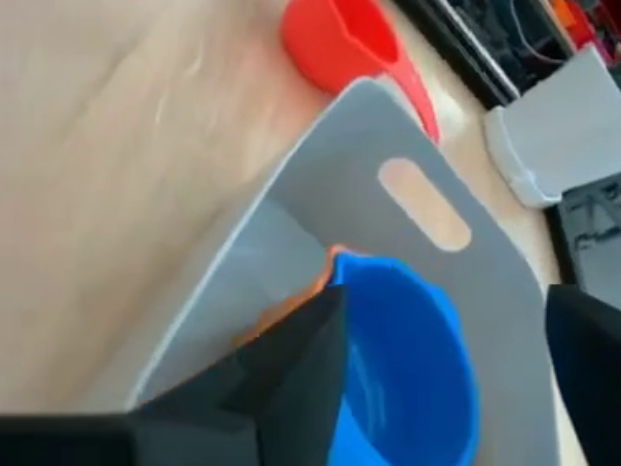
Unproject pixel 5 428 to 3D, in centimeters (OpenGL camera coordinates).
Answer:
(-2.0, -1.3, -3.9)

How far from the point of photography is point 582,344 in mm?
84

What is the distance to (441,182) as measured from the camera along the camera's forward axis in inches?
8.66

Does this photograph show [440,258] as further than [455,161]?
No

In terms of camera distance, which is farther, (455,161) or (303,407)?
(455,161)

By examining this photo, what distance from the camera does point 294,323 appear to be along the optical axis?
0.287 ft

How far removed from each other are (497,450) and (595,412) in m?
0.131

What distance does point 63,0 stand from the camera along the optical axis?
22.6cm

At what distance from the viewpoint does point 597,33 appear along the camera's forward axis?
292.7 centimetres

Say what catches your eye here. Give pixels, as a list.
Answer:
- orange cup [296, 298]

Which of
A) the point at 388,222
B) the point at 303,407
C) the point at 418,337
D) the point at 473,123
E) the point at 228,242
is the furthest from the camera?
the point at 473,123

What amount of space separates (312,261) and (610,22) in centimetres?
438.7

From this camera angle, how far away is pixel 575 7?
289.2cm

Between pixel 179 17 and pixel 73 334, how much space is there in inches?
6.71

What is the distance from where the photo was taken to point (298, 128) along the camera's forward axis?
11.94 inches

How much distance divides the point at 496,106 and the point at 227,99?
1.228ft

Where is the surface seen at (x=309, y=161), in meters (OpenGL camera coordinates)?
(0.000, 0.031, -0.229)

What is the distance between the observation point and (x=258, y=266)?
232 millimetres
